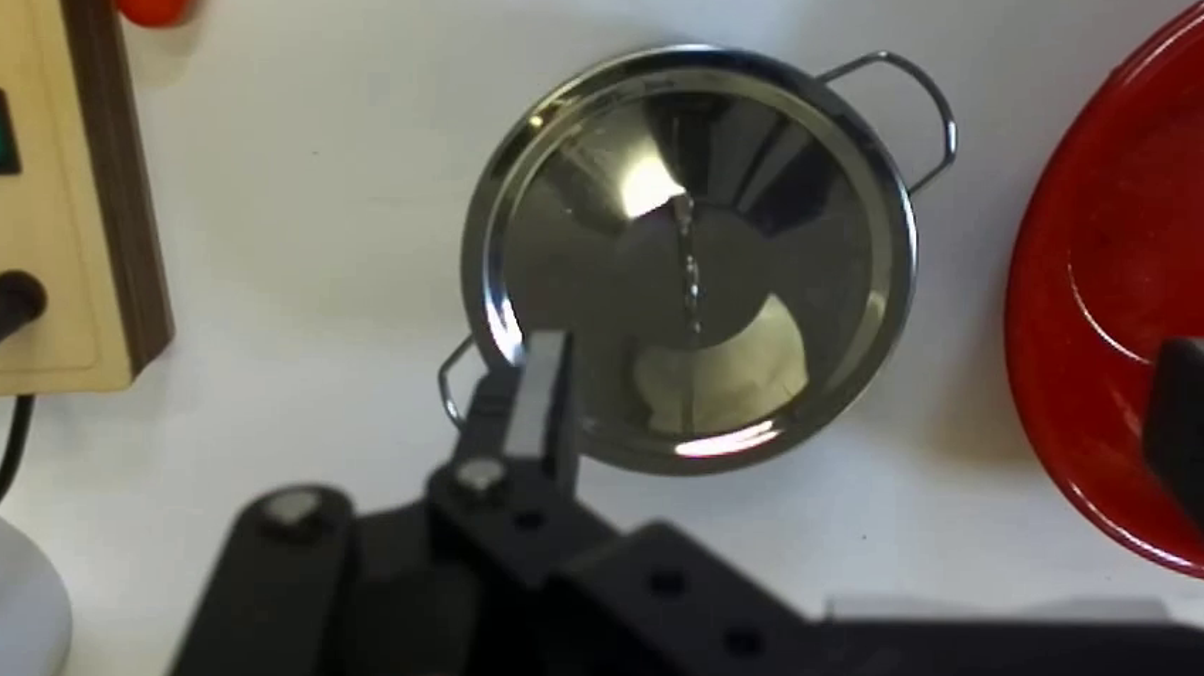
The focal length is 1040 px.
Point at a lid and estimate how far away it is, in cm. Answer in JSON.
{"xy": [691, 220], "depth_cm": 22.8}
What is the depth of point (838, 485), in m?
0.322
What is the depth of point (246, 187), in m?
0.291
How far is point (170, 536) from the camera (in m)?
0.322
